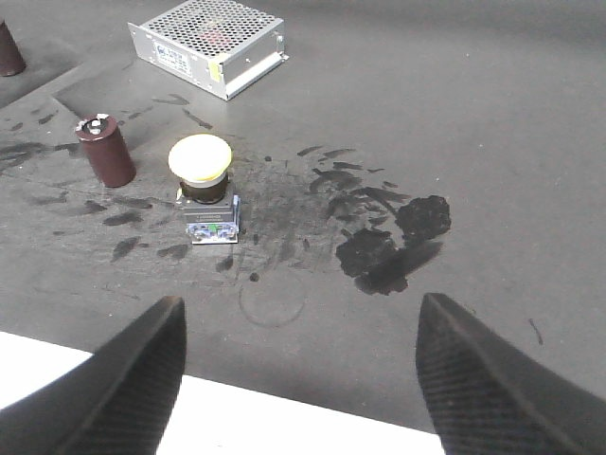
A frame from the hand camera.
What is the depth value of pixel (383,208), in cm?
36.2 cm
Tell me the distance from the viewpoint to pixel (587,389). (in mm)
272 mm
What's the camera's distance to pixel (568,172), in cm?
38.7 cm
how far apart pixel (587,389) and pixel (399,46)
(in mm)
375 mm
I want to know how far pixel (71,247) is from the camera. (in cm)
33.7 cm
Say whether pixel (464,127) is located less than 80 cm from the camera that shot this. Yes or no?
Yes
